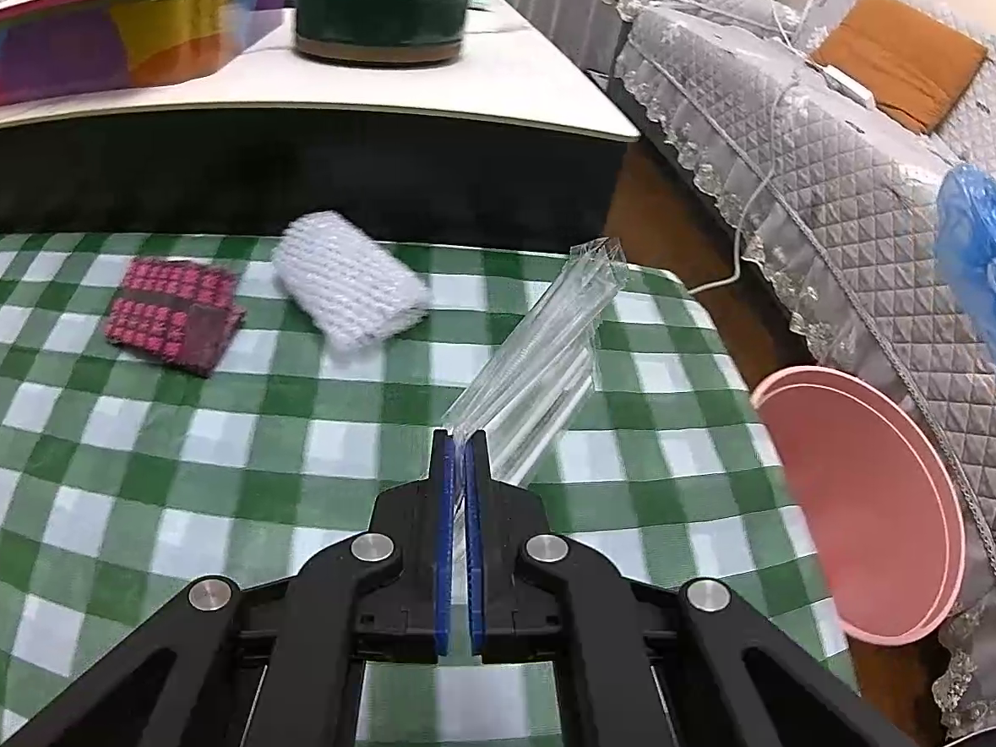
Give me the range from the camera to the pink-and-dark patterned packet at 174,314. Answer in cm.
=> 24.4
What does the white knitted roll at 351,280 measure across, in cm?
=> 5.7
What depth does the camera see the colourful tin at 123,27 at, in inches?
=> 10.1
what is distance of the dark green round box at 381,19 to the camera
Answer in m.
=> 0.321
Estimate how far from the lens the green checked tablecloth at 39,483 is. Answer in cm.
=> 17.8
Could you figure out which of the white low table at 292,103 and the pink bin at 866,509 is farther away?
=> pink bin
